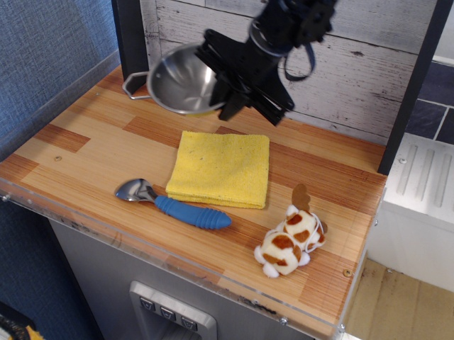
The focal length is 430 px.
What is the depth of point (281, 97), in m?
0.382
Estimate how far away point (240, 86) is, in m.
0.396
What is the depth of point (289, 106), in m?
0.381
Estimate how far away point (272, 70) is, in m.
0.392
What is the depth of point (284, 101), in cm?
38.1
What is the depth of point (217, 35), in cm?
38.5
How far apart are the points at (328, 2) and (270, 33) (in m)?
0.053
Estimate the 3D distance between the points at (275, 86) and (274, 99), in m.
0.014
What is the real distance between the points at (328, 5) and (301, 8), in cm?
2.6
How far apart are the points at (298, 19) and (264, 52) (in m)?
0.037
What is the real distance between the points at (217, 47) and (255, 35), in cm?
5.2
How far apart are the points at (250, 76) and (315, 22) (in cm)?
7.6
